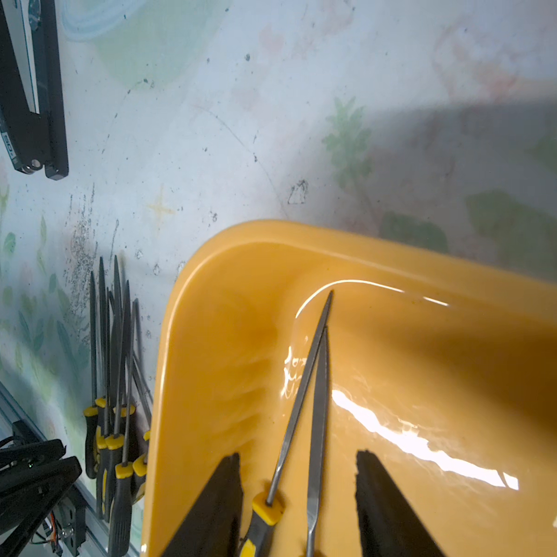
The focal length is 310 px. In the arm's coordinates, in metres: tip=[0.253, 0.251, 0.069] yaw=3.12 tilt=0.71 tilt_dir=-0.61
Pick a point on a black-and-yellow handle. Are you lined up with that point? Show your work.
Black-and-yellow handle: pixel (265, 515)
Where the gripper would land, going straight down: (361, 400)
Offset right in the image ≈ -0.046 m
Offset up in the image ≈ -0.067 m
Image right, in the arm's axes = (cos(yaw), sin(yaw)) = (cos(3.12), sin(3.12)) = (-1.000, 0.022)
Image up, in the arm's axes = (-sin(yaw), cos(yaw)) = (-0.022, -1.000)
Move = offset right × image right + offset up × image up = -0.046 × (-1.000, 0.022) + (-0.067) × (-0.022, -1.000) = (0.047, 0.066) m
New position = tip + move = (0.253, 0.251) + (0.047, 0.066) = (0.300, 0.317) m
Distance to move = √(0.047² + 0.066²) = 0.081 m
Lined up (within 0.02 m)? 0.081 ≥ 0.02, so no
